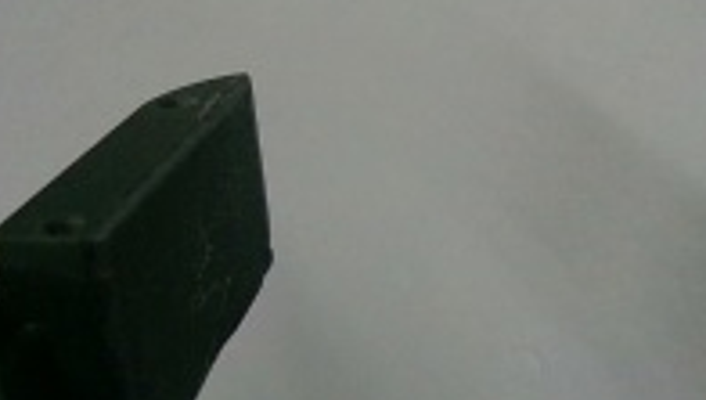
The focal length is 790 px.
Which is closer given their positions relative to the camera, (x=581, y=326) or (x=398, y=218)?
(x=581, y=326)

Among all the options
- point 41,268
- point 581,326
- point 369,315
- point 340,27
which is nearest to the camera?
point 41,268

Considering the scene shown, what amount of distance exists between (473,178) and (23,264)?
0.321 feet

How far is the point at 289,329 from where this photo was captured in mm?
164

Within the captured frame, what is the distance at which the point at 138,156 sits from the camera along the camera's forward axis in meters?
0.09

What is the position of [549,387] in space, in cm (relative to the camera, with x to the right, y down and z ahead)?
(3.4, 3.3, 13.5)

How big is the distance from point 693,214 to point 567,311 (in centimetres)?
2.9

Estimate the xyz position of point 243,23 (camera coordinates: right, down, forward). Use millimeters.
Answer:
(-27, -45, 204)

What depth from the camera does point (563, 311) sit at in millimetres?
139

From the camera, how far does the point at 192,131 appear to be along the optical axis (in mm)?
91

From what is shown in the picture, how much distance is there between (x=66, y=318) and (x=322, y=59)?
121 millimetres

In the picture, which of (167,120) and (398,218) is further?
(398,218)

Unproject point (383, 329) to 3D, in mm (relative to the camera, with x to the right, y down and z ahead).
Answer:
(7, 25, 154)

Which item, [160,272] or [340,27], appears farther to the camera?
[340,27]

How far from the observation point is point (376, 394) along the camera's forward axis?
150mm

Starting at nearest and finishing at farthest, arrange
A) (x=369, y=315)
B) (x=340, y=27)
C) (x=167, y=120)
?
(x=167, y=120) < (x=369, y=315) < (x=340, y=27)

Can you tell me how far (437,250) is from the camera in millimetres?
155

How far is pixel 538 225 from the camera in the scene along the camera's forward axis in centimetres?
14.8

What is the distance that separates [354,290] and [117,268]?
0.290ft

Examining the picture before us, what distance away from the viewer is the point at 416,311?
0.15m

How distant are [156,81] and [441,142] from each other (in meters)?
0.08

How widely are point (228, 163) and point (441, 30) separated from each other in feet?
0.30

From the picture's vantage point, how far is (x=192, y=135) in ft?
0.30
